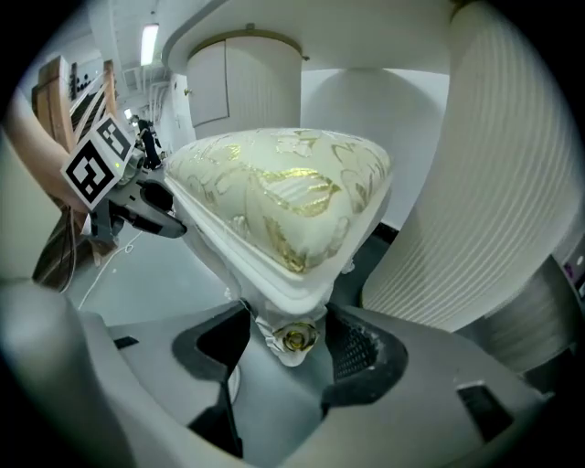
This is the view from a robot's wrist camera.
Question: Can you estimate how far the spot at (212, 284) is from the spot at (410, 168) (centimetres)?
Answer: 86.5 centimetres

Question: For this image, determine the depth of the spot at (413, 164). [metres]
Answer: 0.400 metres

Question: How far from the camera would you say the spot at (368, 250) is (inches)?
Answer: 21.9 inches

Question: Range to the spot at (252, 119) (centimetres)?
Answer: 30.8 centimetres

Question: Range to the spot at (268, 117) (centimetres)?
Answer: 32.5 centimetres

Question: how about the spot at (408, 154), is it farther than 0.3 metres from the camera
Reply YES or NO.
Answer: YES

